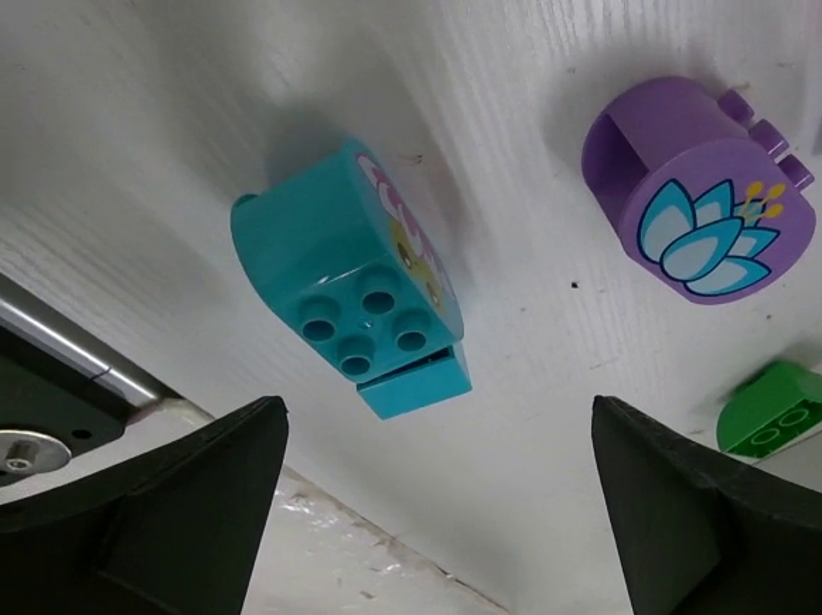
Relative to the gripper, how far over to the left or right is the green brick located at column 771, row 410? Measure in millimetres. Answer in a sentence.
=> I need to move sideways to line up with the green brick located at column 771, row 410, and the move is 146 millimetres to the right.
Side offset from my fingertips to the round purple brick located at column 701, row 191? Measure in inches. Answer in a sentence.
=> Compared with the fingertips, the round purple brick located at column 701, row 191 sits off to the side by 2.5 inches to the right.
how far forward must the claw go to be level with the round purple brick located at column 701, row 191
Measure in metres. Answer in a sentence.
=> Moving straight along its axis, the tool tip reaches the level of the round purple brick located at column 701, row 191 after 0.028 metres.
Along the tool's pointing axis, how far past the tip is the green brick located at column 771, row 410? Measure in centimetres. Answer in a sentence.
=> Along the gripper's pointing direction, the green brick located at column 771, row 410 lies ahead of the fingertips by 4.9 centimetres.
